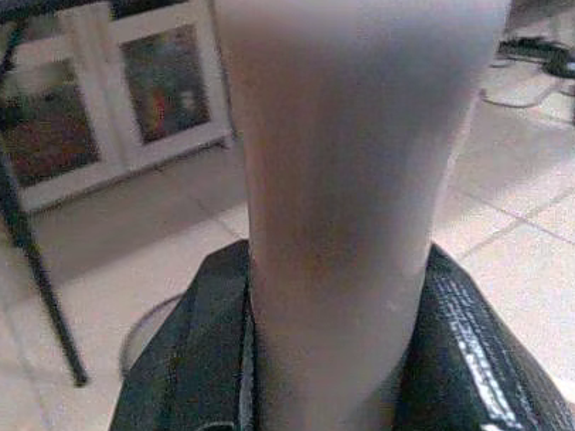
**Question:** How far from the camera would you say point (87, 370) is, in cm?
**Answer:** 100.7

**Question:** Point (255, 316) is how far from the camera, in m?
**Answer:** 0.069

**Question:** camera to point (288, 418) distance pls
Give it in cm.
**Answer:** 7.8

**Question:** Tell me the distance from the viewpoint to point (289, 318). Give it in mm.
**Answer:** 67

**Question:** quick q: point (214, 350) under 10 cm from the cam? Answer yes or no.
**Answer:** Yes

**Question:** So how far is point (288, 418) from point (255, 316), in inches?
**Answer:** 0.7

